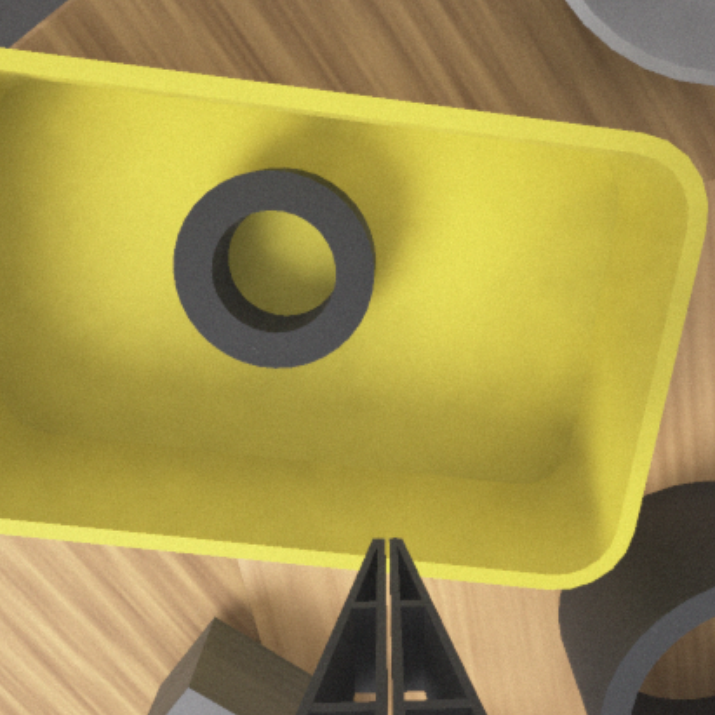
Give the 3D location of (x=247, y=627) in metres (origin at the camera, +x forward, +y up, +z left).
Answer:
(0.241, -0.091, 0.036)

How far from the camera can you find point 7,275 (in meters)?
0.205

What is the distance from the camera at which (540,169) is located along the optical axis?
0.617ft

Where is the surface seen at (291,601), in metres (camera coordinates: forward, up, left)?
(0.237, -0.081, 0.021)

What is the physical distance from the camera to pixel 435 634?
0.124m

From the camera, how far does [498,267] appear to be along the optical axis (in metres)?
0.197

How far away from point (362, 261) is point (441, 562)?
7.8 centimetres

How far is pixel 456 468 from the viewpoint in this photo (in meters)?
0.216

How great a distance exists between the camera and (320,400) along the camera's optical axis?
21.2 cm

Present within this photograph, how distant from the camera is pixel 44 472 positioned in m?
0.196

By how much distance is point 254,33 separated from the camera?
0.607 ft

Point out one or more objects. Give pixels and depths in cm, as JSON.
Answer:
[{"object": "bin", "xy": [381, 435], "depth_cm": 21.4}]
